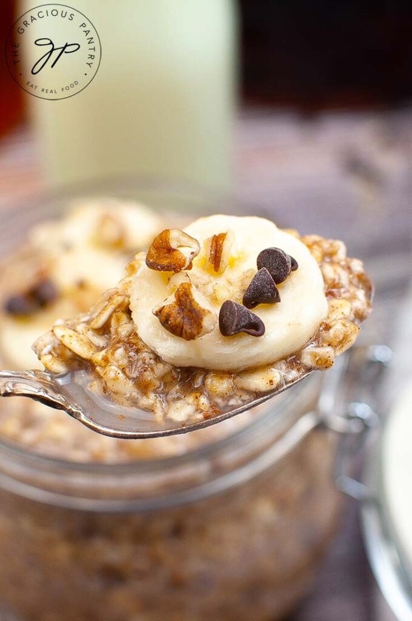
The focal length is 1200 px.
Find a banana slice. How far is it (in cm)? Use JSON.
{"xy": [232, 285], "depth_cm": 19.7}
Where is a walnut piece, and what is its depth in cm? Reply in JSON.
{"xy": [185, 313], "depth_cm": 18.8}
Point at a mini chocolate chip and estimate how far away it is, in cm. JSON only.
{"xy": [239, 320], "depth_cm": 18.8}
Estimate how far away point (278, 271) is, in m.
0.193
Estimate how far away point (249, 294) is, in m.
0.192
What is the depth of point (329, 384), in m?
0.279
